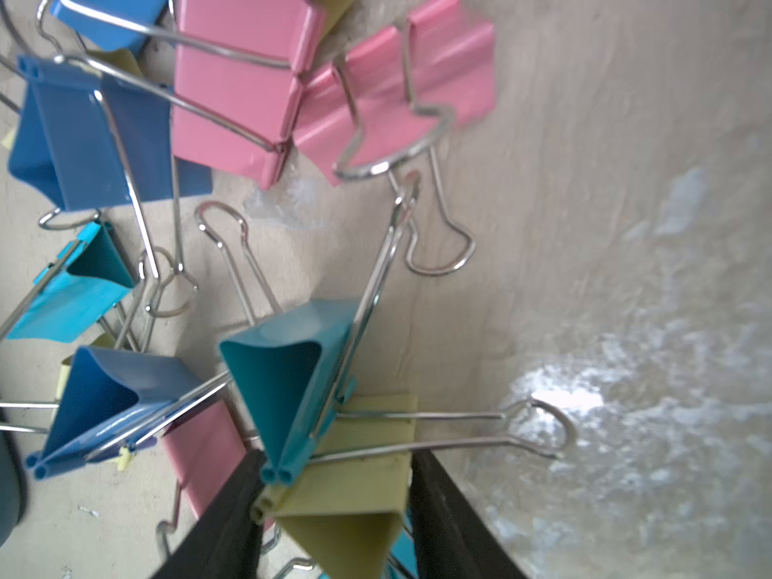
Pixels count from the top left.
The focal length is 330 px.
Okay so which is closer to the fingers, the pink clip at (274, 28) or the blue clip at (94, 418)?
the blue clip
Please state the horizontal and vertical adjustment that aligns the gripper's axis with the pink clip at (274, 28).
left 0.7 inches, up 4.2 inches
